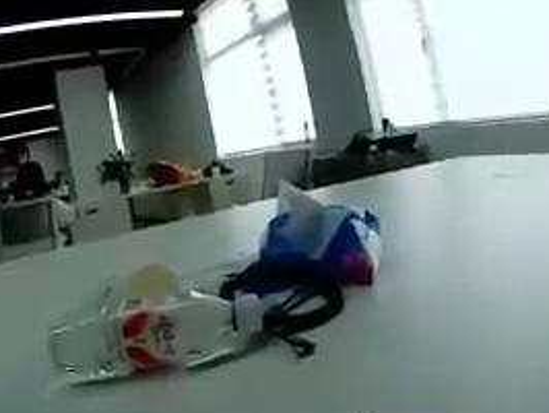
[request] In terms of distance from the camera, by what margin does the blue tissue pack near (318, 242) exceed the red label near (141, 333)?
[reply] roughly 17.7cm
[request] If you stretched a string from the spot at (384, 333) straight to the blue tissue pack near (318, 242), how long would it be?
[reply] roughly 16.6cm
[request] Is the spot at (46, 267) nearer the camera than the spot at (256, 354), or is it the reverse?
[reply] the spot at (256, 354)
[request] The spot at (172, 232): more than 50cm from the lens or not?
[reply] yes
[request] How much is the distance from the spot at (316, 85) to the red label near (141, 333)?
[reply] roughly 380.7cm
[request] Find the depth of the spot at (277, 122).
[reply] roughly 451.5cm
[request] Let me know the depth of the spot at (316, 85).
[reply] roughly 390.1cm
